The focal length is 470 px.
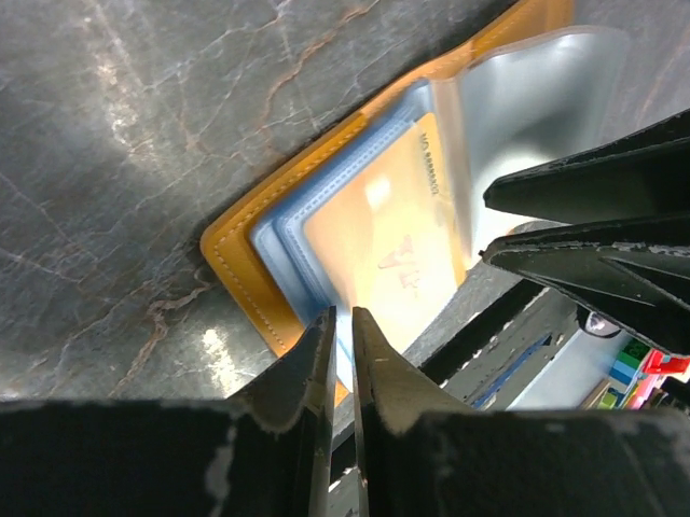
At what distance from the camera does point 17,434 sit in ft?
0.106

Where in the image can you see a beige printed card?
(391, 242)

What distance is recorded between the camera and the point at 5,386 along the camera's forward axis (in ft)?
0.321

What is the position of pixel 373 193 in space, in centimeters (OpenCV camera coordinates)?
(0.8, -1.9, 13.7)

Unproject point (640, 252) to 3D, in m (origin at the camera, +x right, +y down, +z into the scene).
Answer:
(0.089, -0.002, 0.138)

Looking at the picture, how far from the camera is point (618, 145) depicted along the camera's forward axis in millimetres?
147

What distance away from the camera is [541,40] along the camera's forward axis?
0.517 ft

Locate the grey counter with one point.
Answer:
(46, 140)

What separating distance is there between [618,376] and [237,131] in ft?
2.652

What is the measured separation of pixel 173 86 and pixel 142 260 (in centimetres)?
3.9

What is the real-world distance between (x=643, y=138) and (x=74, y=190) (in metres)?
0.158

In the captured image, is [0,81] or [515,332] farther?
[515,332]

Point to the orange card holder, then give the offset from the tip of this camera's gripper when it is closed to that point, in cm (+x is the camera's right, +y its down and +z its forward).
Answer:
(239, 255), offset (-2.7, -2.0, -2.8)

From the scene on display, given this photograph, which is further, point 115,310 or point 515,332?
point 515,332

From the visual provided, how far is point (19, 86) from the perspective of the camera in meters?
0.078

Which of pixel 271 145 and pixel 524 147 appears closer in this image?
pixel 271 145

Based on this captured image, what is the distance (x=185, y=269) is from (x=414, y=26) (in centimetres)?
9.3

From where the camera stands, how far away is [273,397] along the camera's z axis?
0.078 m

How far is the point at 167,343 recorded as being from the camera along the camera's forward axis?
122 mm

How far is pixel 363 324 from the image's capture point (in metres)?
0.123
